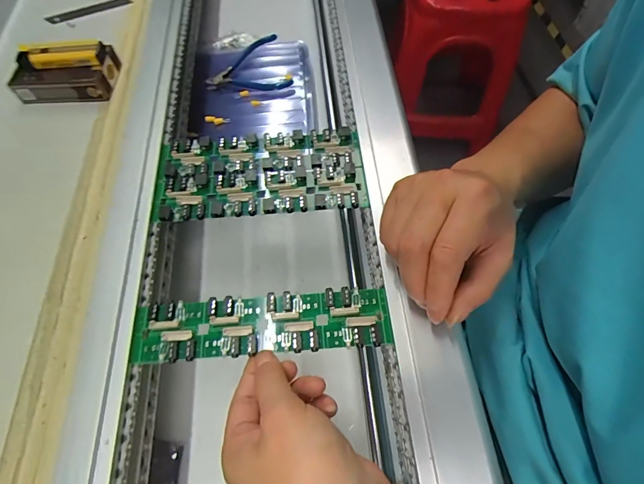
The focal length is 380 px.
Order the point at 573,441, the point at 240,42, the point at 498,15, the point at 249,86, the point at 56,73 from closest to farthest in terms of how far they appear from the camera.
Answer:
1. the point at 573,441
2. the point at 56,73
3. the point at 249,86
4. the point at 240,42
5. the point at 498,15

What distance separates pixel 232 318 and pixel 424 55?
983mm

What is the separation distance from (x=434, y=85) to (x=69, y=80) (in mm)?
1145

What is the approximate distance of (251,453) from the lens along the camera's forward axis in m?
0.209

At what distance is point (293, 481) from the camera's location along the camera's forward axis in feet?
0.610

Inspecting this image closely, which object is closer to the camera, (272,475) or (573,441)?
(272,475)

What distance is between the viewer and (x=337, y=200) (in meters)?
0.324

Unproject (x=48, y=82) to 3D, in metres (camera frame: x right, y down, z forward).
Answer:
(-0.258, -0.150, 0.358)

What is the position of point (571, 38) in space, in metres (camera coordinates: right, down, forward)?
(1.039, -0.845, 1.579)

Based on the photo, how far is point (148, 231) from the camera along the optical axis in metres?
0.316

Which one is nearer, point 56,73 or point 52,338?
point 52,338

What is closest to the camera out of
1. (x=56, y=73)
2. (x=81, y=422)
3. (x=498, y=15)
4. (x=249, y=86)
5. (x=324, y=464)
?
(x=324, y=464)

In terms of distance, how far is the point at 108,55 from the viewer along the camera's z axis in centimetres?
37.4

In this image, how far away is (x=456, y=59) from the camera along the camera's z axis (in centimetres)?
123.8

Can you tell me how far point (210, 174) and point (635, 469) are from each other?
14.86 inches

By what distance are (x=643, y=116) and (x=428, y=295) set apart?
7.12 inches

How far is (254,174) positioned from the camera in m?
0.331

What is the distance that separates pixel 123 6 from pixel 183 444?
0.478 m

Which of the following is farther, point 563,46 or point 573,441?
point 563,46

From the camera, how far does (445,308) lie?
23.5 cm

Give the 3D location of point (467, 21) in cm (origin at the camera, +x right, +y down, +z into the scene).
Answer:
(36.9, -55.9, 96.4)

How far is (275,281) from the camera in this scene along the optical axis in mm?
415

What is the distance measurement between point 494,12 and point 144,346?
1086 millimetres
